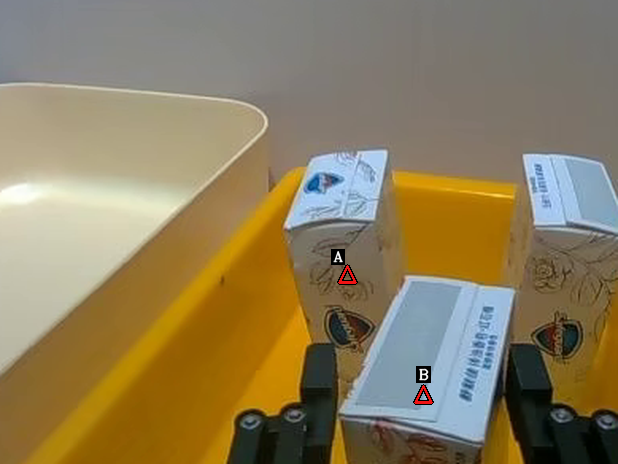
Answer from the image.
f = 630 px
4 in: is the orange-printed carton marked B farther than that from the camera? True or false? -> True.
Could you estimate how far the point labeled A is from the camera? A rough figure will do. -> It's about 9 in away.
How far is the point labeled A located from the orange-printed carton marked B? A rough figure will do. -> 3 in or so.
